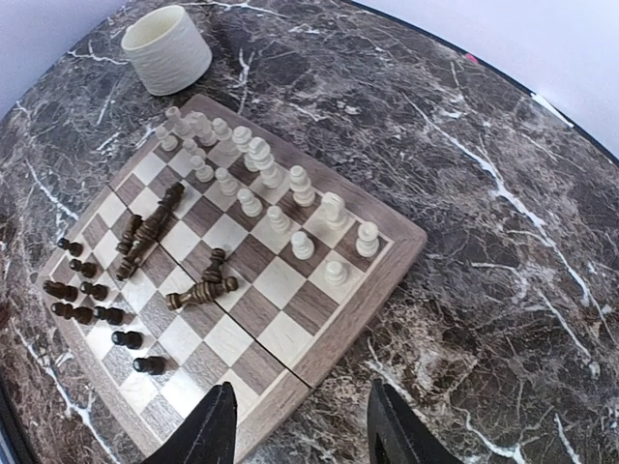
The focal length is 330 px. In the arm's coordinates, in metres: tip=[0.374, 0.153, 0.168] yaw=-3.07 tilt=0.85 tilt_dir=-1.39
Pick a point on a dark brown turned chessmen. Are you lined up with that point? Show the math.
Dark brown turned chessmen: at (56, 289)
Spot straight below the gripper: (330, 378)
Gap right in the image ≈ -0.243 m
Gap up in the image ≈ 0.061 m
Image right, in the arm's axes = (cos(yaw), sin(yaw)) = (cos(-3.07), sin(-3.07)) = (-0.997, -0.072)
Image up, in the arm's axes = (-sin(yaw), cos(yaw)) = (0.072, -0.997)
Move = gap right · image right + gap up · image up = -0.243 · (-0.997, -0.072) + 0.061 · (0.072, -0.997) = (0.247, -0.043) m
Target = tip + move = (0.374, 0.153) + (0.247, -0.043) = (0.621, 0.110) m
Distance to move = √(0.247² + (-0.043)²) = 0.251 m
Lined up (within 0.02 m)? 0.251 ≥ 0.02, so no
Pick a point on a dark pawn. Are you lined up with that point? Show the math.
Dark pawn: at (153, 364)
Spot straight below the gripper: (330, 378)
Gap right in the image ≈ -0.133 m
Gap up in the image ≈ 0.006 m
Image right, in the arm's axes = (cos(yaw), sin(yaw)) = (cos(-3.07), sin(-3.07)) = (-0.997, -0.072)
Image up, in the arm's axes = (-sin(yaw), cos(yaw)) = (0.072, -0.997)
Move = gap right · image right + gap up · image up = -0.133 · (-0.997, -0.072) + 0.006 · (0.072, -0.997) = (0.133, 0.004) m
Target = tip + move = (0.374, 0.153) + (0.133, 0.004) = (0.507, 0.157) m
Distance to move = √(0.133² + 0.004²) = 0.133 m
Lined up (within 0.02 m)? 0.133 ≥ 0.02, so no
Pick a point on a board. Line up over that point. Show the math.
Board: at (274, 335)
Spot straight below the gripper: (330, 378)
Gap right in the image ≈ -0.038 m
Gap up in the image ≈ 0.033 m
Image right, in the arm's axes = (cos(yaw), sin(yaw)) = (cos(-3.07), sin(-3.07)) = (-0.997, -0.072)
Image up, in the arm's axes = (-sin(yaw), cos(yaw)) = (0.072, -0.997)
Move = gap right · image right + gap up · image up = -0.038 · (-0.997, -0.072) + 0.033 · (0.072, -0.997) = (0.040, -0.030) m
Target = tip + move = (0.374, 0.153) + (0.040, -0.030) = (0.414, 0.123) m
Distance to move = √(0.040² + (-0.030)²) = 0.050 m
Lined up before moving (within 0.02 m)? 0.050 ≥ 0.02, so no
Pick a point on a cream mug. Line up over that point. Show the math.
Cream mug: at (168, 53)
Spot straight below the gripper: (330, 378)
Gap right in the image ≈ -0.168 m
Gap up in the image ≈ 0.334 m
Image right, in the arm's axes = (cos(yaw), sin(yaw)) = (cos(-3.07), sin(-3.07)) = (-0.997, -0.072)
Image up, in the arm's axes = (-sin(yaw), cos(yaw)) = (0.072, -0.997)
Move = gap right · image right + gap up · image up = -0.168 · (-0.997, -0.072) + 0.334 · (0.072, -0.997) = (0.192, -0.321) m
Target = tip + move = (0.374, 0.153) + (0.192, -0.321) = (0.566, -0.168) m
Distance to move = √(0.192² + (-0.321)²) = 0.374 m
Lined up before moving (within 0.02 m)? 0.374 ≥ 0.02, so no
